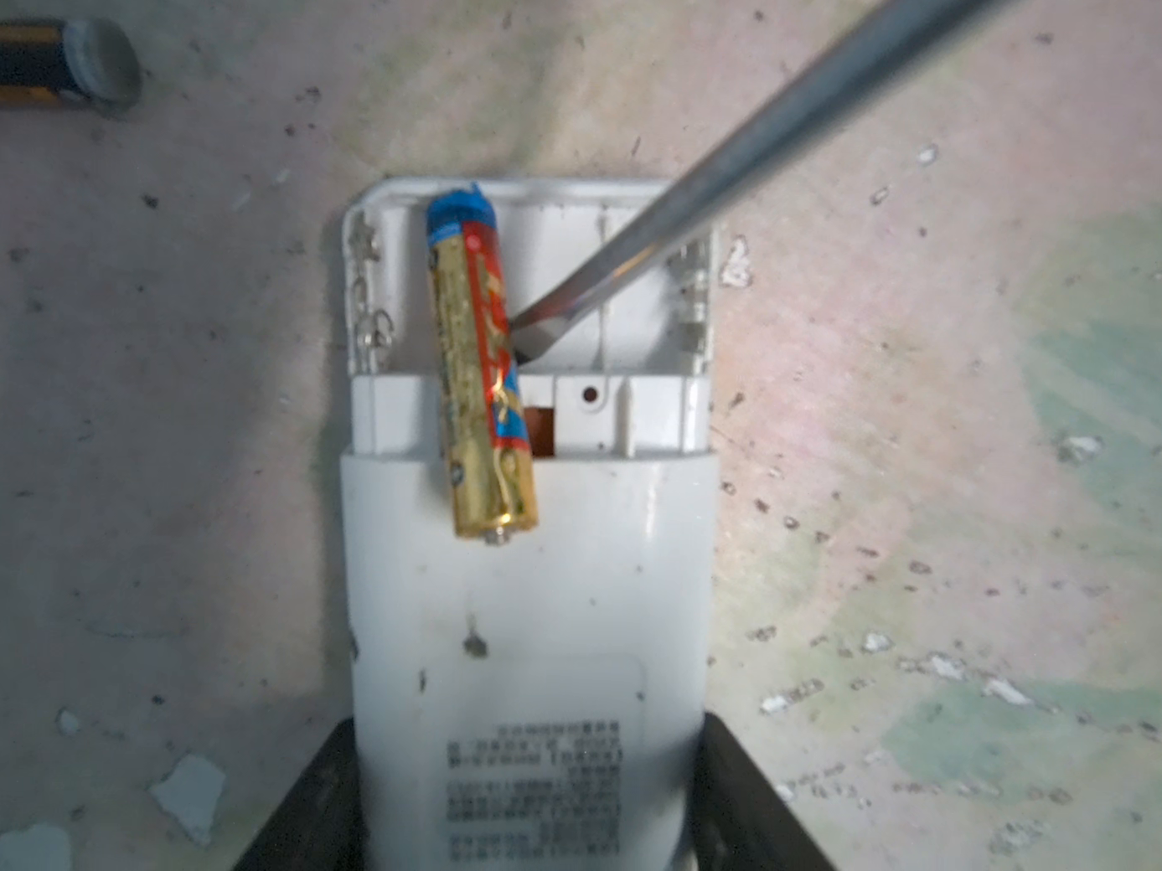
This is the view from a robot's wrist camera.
Q1. If the items were listed from top to bottom as they appear in the image, would the gold battery at [482, 370] come after the white remote control?
A1. No.

Q2. If you crop this photo a little at a time from the top edge, which of the gold battery at [482, 370] or the white remote control gets cut off first?
A2. The gold battery.

